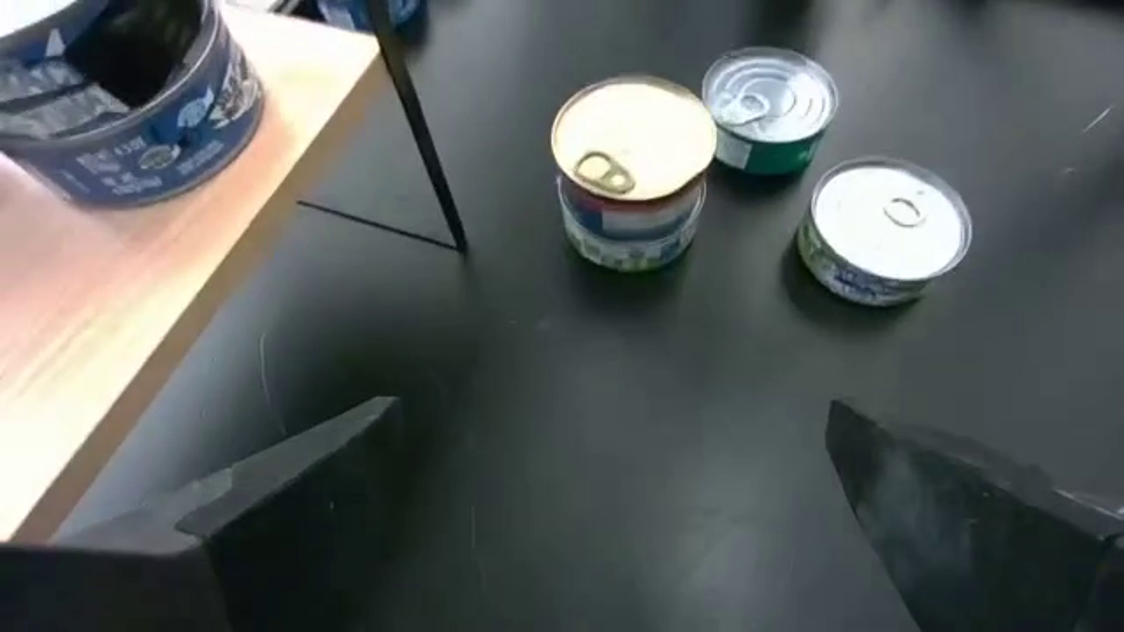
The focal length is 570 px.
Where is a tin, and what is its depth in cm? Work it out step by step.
Pixel: (134, 160)
Edge pixels: (58, 190), (247, 60)
Apparent size = √((247 - 58)² + (190 - 60)²) = 229 px
Physical size ≈ 7.5 cm
Depth = focal length × physical size / apparent size = 570 × 7.5 / 229 = 18.7 cm
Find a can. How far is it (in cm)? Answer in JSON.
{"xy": [770, 95], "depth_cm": 36.6}
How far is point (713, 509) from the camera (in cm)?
28.4
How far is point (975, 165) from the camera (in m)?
0.372
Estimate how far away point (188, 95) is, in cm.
17.8
